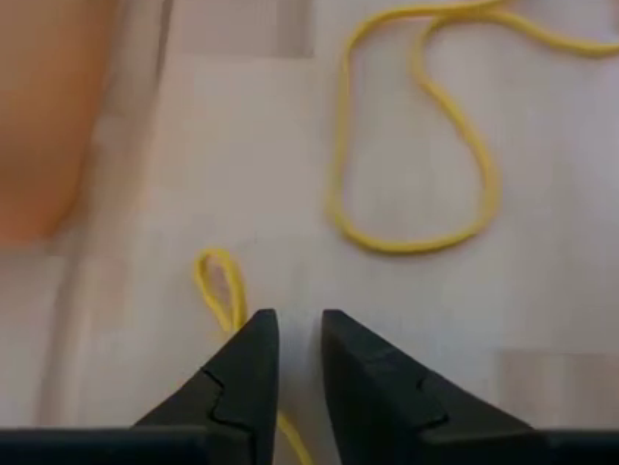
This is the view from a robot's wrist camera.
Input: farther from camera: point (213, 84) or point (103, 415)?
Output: Looks like point (213, 84).
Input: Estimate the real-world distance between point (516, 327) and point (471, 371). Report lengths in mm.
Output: About 15 mm apart.
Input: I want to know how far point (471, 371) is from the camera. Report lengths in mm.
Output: Roughly 110 mm from the viewpoint.
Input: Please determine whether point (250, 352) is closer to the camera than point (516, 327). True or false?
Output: True.
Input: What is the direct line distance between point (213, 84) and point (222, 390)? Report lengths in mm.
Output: Estimated: 94 mm.
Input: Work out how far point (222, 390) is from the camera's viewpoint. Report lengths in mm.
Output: Roughly 66 mm from the viewpoint.
